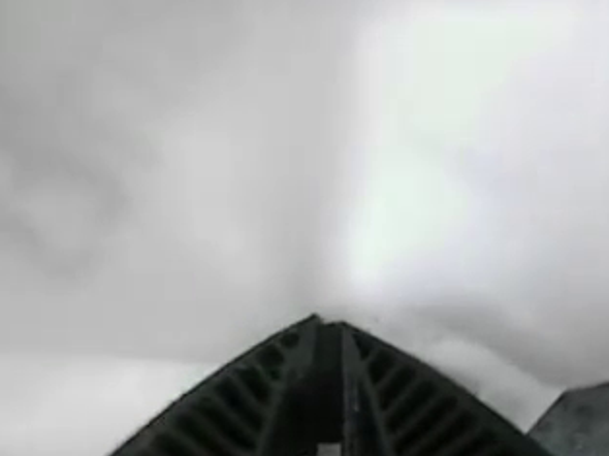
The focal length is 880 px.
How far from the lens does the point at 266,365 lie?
11.7 centimetres

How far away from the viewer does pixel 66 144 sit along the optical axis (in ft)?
0.376

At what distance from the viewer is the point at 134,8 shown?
104mm

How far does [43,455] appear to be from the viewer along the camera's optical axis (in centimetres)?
13.7

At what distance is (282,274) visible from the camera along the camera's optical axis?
118mm

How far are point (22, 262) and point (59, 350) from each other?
1.4 centimetres

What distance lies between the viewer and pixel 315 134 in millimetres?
108

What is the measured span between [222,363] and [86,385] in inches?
0.80

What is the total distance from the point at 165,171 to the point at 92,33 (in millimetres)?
19

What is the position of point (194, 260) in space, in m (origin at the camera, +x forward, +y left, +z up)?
(0.120, 0.014, -0.004)

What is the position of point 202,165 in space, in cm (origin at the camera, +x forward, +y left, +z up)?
(11.3, 1.3, 0.8)

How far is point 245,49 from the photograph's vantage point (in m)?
0.105

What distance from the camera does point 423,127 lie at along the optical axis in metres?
0.106

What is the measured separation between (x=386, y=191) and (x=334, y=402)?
0.031m

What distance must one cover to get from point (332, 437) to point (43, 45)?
6.3 cm

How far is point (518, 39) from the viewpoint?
9.9cm

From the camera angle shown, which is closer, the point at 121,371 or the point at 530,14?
the point at 530,14

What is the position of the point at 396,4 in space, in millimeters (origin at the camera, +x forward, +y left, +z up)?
(99, -10, 25)

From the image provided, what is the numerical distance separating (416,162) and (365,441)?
0.036 metres
